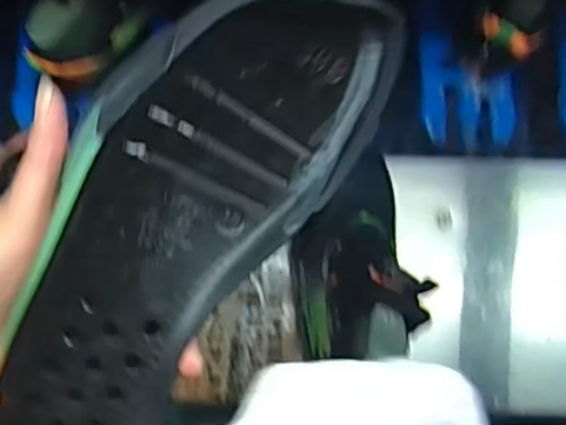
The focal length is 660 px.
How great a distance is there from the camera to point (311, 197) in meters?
0.30

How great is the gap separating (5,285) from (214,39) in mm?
136

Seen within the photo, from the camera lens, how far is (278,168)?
0.993 feet

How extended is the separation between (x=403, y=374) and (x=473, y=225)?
40.75 inches

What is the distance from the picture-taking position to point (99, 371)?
290mm

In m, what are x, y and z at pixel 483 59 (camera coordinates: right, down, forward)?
(0.183, -0.143, 0.692)

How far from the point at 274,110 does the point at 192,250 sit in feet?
0.23

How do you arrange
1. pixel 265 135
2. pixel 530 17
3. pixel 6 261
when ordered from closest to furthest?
pixel 6 261 → pixel 265 135 → pixel 530 17

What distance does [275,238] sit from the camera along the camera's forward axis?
30.1 centimetres

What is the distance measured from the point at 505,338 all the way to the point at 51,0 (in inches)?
40.35

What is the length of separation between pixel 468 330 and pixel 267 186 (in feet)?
3.32

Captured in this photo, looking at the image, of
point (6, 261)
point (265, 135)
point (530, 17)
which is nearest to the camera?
point (6, 261)

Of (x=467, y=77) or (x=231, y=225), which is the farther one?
(x=467, y=77)

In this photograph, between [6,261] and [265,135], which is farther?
[265,135]

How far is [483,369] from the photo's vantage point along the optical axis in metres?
1.23

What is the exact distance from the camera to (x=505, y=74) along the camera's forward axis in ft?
2.44

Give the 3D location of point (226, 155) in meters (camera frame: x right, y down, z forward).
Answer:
(-0.026, -0.025, 0.296)

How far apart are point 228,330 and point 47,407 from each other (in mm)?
333

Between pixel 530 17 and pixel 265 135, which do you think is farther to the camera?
pixel 530 17

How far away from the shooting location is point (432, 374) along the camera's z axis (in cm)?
26.3

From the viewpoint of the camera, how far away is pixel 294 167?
0.30 metres

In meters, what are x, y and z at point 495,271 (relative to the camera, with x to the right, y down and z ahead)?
(0.369, 0.110, 1.270)

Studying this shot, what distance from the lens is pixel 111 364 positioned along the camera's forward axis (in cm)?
29.1
